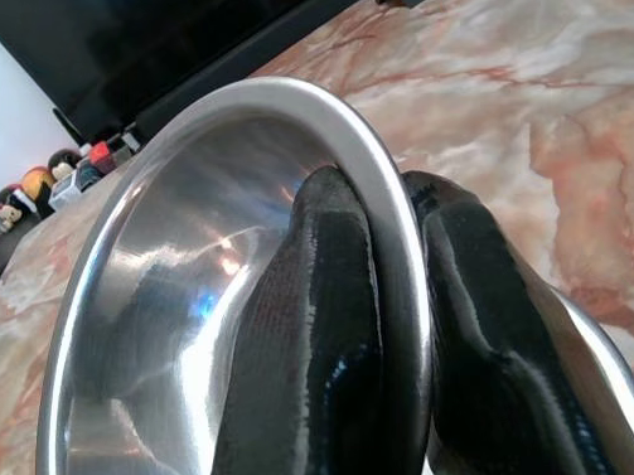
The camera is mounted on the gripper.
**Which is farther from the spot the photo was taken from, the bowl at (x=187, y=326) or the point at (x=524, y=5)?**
the point at (x=524, y=5)

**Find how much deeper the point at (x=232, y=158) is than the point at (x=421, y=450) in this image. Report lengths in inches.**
2.8 in

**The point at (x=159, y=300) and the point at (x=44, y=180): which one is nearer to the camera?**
the point at (x=159, y=300)

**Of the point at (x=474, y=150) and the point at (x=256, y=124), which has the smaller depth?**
the point at (x=256, y=124)

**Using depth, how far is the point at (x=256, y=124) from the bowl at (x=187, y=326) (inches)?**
2.8 in

